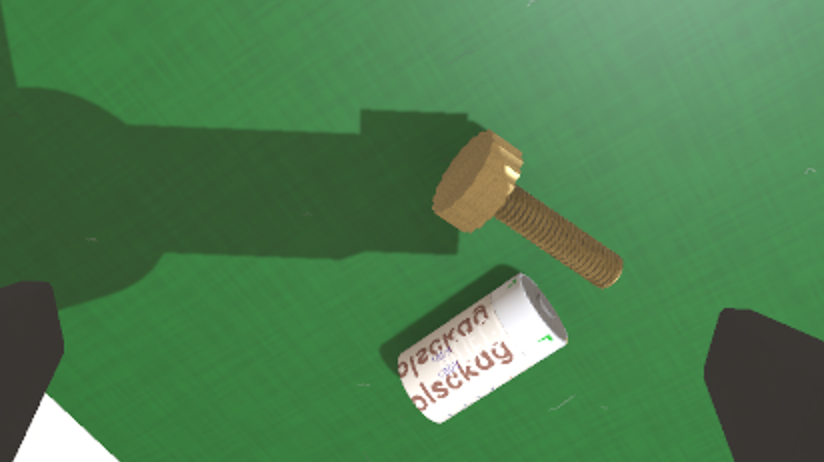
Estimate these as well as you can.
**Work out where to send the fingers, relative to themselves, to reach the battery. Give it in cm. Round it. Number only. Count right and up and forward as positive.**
[3, -7, 8]

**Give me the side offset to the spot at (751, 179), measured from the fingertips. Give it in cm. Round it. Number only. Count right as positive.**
11

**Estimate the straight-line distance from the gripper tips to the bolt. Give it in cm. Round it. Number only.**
8

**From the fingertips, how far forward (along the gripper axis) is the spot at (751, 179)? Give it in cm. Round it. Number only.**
10

